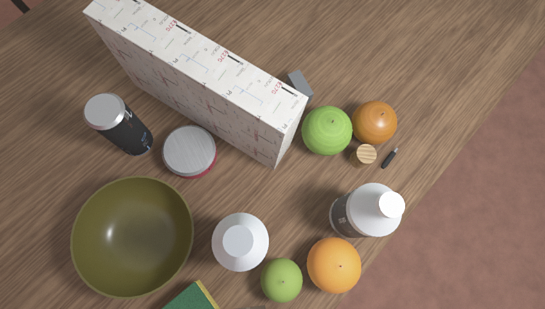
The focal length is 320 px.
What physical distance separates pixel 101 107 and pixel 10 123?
25.0cm

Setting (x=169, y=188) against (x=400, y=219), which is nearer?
(x=400, y=219)

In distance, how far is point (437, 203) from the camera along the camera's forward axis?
4.010 ft

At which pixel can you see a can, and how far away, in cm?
(117, 123), 41.3 cm

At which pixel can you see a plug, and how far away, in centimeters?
(389, 158), 55.1 centimeters

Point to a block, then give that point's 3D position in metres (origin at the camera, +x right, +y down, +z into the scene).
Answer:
(299, 84), at (0.047, -0.119, 0.548)

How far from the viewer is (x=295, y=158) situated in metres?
0.551

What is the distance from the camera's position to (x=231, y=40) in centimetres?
60.5

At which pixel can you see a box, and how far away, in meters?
[200,78], 0.374 meters

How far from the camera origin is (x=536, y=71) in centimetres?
141.3

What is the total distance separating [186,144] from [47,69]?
11.70 inches

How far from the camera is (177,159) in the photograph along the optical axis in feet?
1.644

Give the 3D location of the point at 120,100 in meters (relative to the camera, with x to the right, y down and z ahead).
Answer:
(-0.199, -0.070, 0.419)

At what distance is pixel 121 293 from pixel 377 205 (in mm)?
359

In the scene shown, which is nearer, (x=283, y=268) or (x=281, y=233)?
(x=283, y=268)

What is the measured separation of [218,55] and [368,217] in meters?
0.270

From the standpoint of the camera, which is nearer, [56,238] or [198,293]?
[198,293]

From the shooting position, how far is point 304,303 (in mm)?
489

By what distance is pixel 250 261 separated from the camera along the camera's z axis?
349 millimetres

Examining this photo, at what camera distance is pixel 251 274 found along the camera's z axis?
49.6 cm

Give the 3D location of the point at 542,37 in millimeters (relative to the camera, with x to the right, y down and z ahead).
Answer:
(551, -238, 654)
